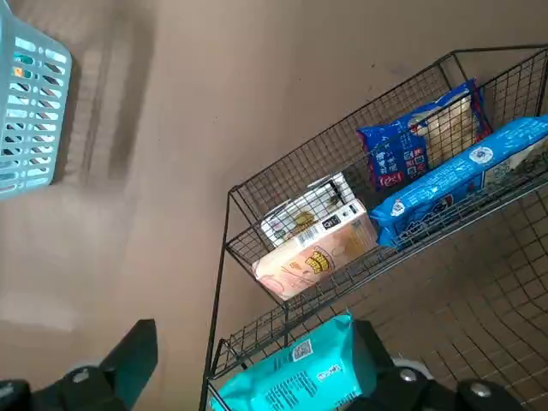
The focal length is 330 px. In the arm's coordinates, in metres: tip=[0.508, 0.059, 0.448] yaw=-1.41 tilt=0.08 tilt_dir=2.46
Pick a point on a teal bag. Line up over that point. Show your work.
Teal bag: at (291, 377)
Where the gripper would land: (285, 196)
Gap right in the image ≈ 0.016 m
Gap up in the image ≈ -0.071 m
Image right, in the arm's axes = (cos(yaw), sin(yaw)) = (cos(-1.41), sin(-1.41)) = (0.160, -0.987)
Image up, in the arm's axes = (-sin(yaw), cos(yaw)) = (0.987, 0.160)
Move = gap right · image right + gap up · image up = 0.016 · (0.160, -0.987) + (-0.071) · (0.987, 0.160) = (-0.068, -0.027) m
Goal = tip + move = (0.508, 0.059) + (-0.068, -0.027) = (0.440, 0.032) m
Length of the move = √((-0.068)² + (-0.027)²) = 0.073 m
Lined up already (within 0.02 m)? 0.073 ≥ 0.02, so no
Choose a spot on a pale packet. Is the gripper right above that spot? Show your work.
Pale packet: at (312, 245)
Where the gripper would land: (285, 196)
Gap right in the image ≈ 0.039 m
Gap up in the image ≈ -0.031 m
Image right, in the arm's axes = (cos(yaw), sin(yaw)) = (cos(-1.41), sin(-1.41)) = (0.160, -0.987)
Image up, in the arm's axes = (-sin(yaw), cos(yaw)) = (0.987, 0.160)
Move = gap right · image right + gap up · image up = 0.039 · (0.160, -0.987) + (-0.031) · (0.987, 0.160) = (-0.024, -0.043) m
Goal = tip + move = (0.508, 0.059) + (-0.024, -0.043) = (0.484, 0.016) m
Length of the move = √((-0.024)² + (-0.043)²) = 0.049 m
Lined up (within 0.02 m)? 0.049 ≥ 0.02, so no
